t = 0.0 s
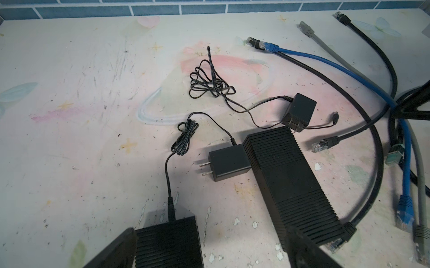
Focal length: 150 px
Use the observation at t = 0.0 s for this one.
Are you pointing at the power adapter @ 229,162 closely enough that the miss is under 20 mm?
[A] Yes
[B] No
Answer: B
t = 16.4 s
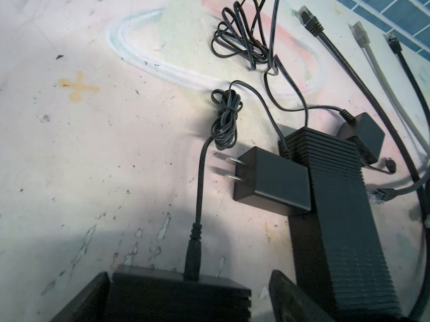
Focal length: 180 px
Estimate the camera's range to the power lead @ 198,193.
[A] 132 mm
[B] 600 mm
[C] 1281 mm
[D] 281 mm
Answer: A
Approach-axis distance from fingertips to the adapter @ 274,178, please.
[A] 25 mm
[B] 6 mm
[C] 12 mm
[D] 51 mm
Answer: D
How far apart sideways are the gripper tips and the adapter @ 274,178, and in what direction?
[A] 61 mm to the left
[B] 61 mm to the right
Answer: B
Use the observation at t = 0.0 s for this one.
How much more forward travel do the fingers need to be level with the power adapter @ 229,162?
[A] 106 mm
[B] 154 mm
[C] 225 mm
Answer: A
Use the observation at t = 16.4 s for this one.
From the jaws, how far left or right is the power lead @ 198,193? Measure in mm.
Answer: 9 mm to the right
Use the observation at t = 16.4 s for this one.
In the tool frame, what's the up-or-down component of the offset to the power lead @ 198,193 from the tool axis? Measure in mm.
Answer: 17 mm up
